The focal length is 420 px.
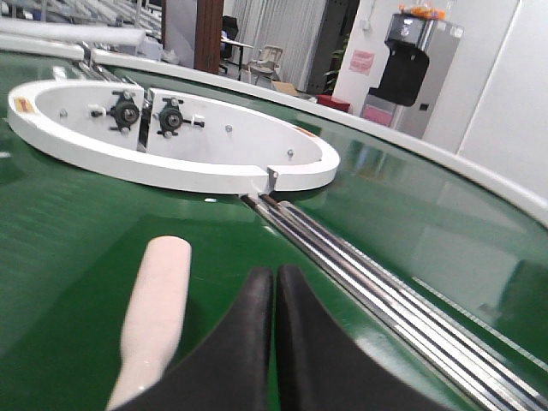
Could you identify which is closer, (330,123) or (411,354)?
(411,354)

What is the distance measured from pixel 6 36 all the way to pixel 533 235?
4.953 ft

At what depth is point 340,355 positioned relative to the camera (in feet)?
0.241

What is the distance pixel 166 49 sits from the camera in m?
2.299

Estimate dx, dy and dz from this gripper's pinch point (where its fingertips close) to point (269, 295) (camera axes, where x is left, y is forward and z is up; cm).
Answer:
(0.1, -2.3, 0.6)

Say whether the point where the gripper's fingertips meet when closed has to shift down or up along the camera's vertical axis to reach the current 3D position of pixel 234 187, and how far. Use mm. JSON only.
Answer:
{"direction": "up", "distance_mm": 35}

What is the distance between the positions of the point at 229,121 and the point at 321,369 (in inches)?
43.54

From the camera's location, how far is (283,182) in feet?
2.321

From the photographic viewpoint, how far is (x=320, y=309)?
0.090 metres

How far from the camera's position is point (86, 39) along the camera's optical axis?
1.812 metres

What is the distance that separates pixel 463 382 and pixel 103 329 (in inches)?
12.67

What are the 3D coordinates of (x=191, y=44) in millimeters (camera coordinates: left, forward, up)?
(407, 2086, 721)

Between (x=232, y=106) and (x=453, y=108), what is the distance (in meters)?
2.888

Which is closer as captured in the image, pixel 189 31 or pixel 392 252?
pixel 392 252

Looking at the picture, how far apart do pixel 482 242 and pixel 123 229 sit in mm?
612

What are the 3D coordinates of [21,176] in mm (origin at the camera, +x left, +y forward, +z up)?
(321, 543, 18)

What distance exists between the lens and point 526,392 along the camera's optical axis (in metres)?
0.403

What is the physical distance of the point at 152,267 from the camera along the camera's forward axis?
0.337 metres

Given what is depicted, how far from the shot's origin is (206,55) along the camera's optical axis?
6.674 feet

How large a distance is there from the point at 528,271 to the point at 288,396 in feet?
2.423

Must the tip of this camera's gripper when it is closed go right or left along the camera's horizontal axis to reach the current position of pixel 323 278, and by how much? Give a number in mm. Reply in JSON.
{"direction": "right", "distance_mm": 57}

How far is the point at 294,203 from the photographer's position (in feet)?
2.357

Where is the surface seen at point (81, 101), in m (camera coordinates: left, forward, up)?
(0.420, 0.930, 0.195)

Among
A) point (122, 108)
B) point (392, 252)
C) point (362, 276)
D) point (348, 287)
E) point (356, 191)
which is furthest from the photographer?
point (122, 108)

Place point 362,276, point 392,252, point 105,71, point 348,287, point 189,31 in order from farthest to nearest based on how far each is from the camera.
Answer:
point 189,31, point 105,71, point 392,252, point 362,276, point 348,287

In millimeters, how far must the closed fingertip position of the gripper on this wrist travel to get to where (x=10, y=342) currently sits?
276
